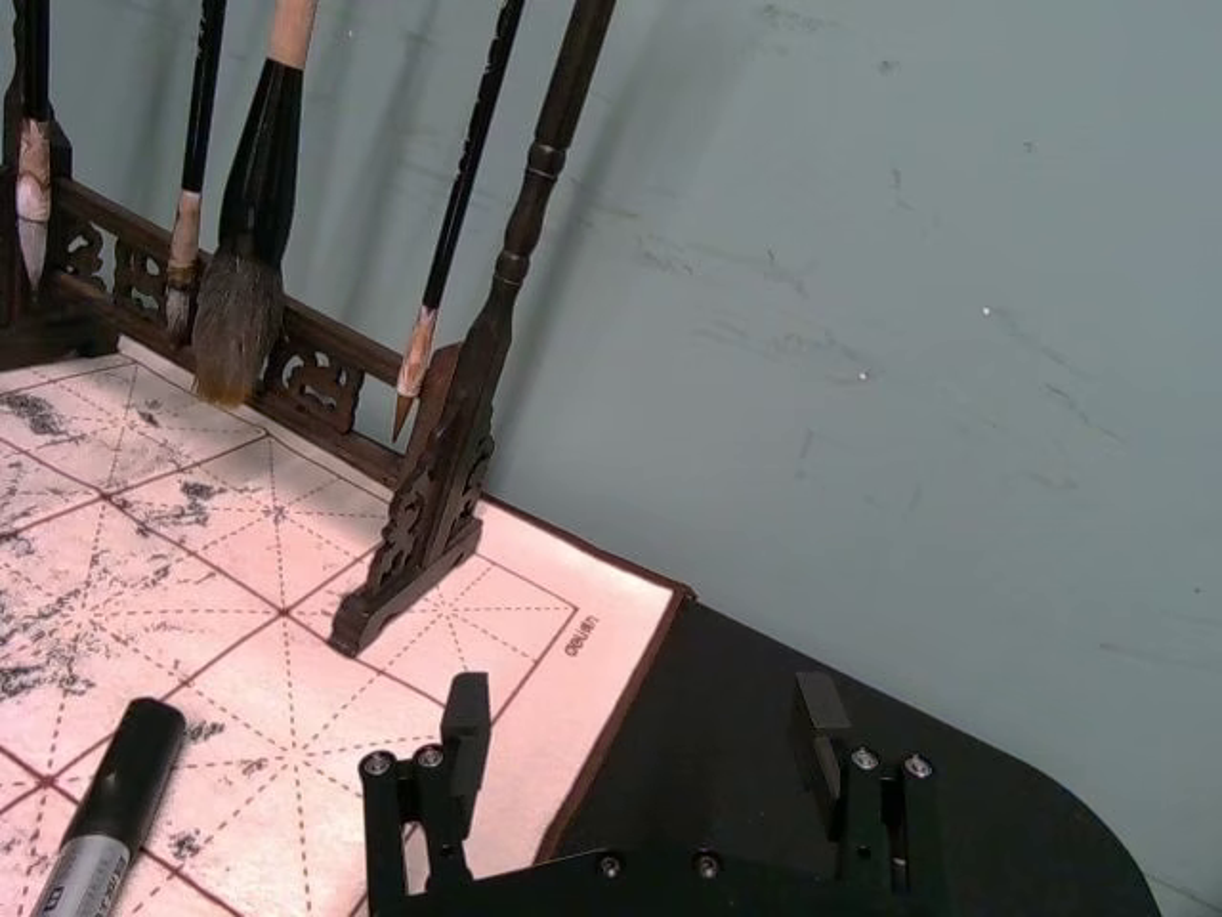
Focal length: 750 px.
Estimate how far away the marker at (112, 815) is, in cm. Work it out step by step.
Physical size ~ 2.0 cm
Opposite edges: (81, 801), (148, 832)
Size in pixels = sqrt((148 - 81)**2 + (832 - 801)**2) = 74 px
Distance = focal length * physical size / size in pixels = 750 * 2.0 / 74 = 20.3 cm
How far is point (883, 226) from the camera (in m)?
0.35
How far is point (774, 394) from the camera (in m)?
0.39
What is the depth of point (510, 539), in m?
0.42
